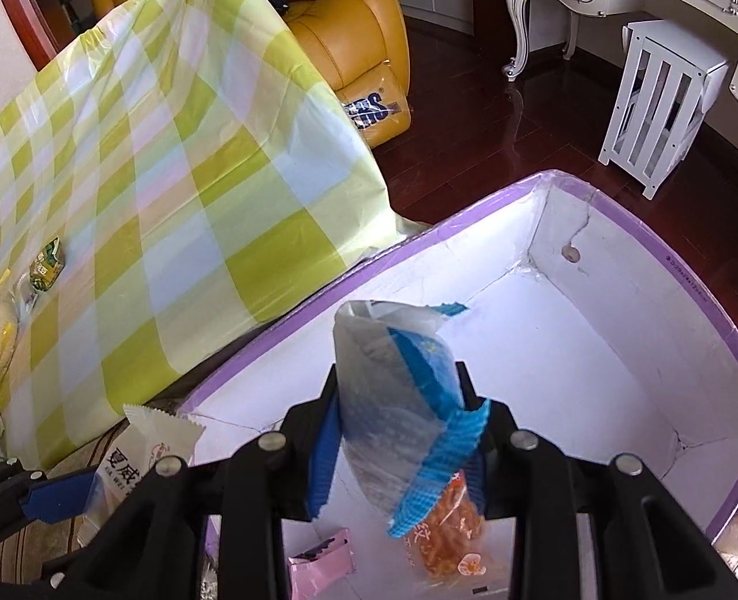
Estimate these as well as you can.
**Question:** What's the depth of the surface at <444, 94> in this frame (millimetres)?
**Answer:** Around 1193 millimetres

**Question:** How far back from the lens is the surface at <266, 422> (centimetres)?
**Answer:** Around 27.4 centimetres

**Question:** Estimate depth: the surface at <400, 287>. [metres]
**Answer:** Around 0.230 metres

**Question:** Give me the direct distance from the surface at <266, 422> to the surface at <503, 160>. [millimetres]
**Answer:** Around 1014 millimetres

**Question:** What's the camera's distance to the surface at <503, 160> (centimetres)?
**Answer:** Around 98.2 centimetres

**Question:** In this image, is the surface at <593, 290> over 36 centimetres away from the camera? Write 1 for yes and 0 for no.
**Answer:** 0

